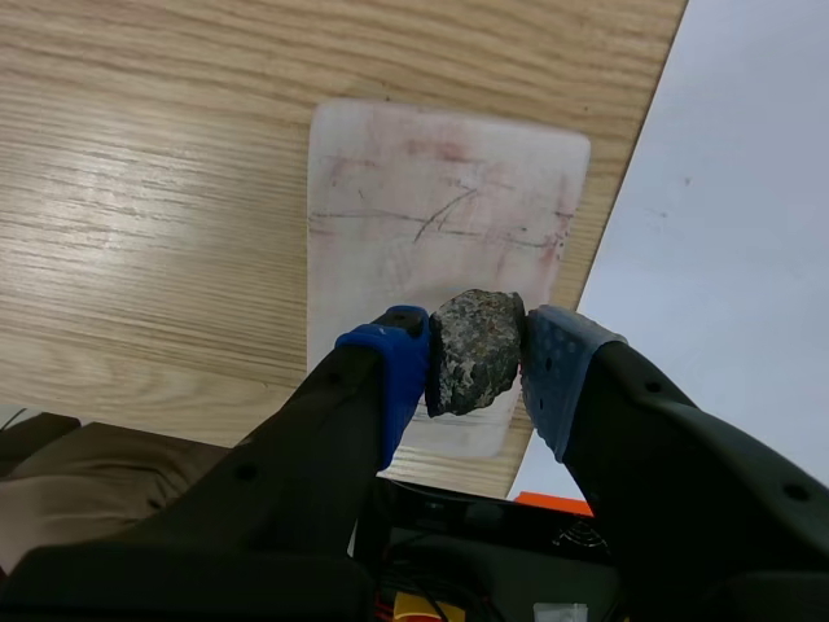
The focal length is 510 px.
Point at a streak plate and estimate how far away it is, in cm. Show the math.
Position in the image: (442, 206)
Edge pixels: (308, 234), (569, 234)
Size in the image = 569 - 308 = 261 px
True size ≈ 5.9 cm
Distance from the camera = focal length · true size / size in the image = 510 · 5.9 / 261 = 11.5 cm
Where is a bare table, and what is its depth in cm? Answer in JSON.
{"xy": [143, 196], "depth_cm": 13.2}
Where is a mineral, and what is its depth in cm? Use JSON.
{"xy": [477, 349], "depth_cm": 12.4}
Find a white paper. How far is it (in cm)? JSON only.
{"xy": [726, 196], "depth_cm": 11.6}
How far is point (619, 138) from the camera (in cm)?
11.2
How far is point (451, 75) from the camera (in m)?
0.109
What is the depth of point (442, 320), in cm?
12.7
